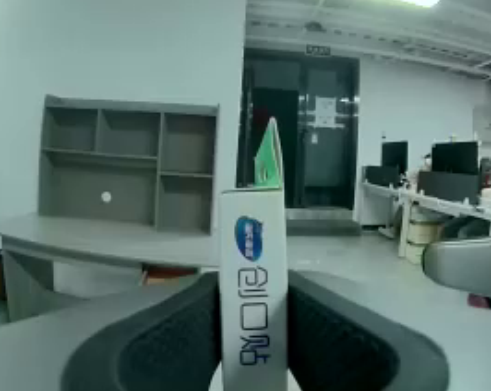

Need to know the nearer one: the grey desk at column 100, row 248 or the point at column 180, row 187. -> grey desk at column 100, row 248
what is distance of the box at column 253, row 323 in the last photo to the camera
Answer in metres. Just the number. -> 0.10
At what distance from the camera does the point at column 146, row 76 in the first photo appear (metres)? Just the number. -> 1.25
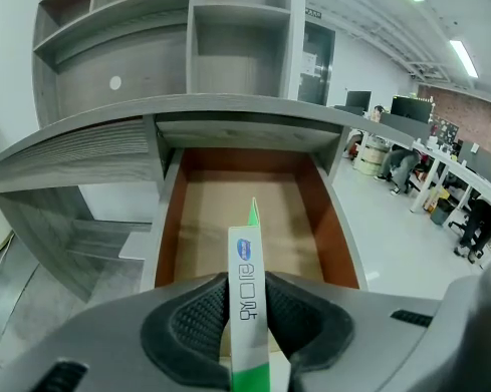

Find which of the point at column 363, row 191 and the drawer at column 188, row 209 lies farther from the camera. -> point at column 363, row 191
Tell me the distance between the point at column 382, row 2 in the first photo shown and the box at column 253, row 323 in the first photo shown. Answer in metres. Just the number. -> 3.64
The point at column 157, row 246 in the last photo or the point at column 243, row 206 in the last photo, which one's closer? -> point at column 157, row 246 in the last photo
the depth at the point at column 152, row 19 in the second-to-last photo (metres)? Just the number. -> 1.20
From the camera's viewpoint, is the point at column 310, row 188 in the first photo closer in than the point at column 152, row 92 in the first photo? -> No
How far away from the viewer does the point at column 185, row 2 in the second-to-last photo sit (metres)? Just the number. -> 1.20
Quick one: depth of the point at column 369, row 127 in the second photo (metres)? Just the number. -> 0.11
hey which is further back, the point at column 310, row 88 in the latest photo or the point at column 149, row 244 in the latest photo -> point at column 310, row 88 in the latest photo
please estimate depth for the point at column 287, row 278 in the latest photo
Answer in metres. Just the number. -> 0.09
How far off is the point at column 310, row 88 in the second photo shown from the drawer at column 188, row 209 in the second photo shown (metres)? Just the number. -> 3.72
